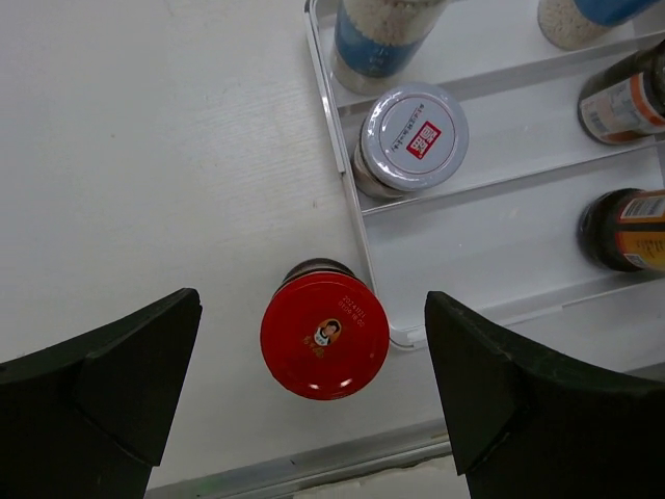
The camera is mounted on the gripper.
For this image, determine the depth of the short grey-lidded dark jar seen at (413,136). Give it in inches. 9.1 inches
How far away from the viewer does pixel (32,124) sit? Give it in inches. 12.8 inches
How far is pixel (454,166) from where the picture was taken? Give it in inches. 9.2 inches
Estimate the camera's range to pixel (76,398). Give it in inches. 3.1 inches
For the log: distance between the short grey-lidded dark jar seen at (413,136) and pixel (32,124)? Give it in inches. 11.9 inches
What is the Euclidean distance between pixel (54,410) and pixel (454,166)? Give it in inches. 8.6 inches
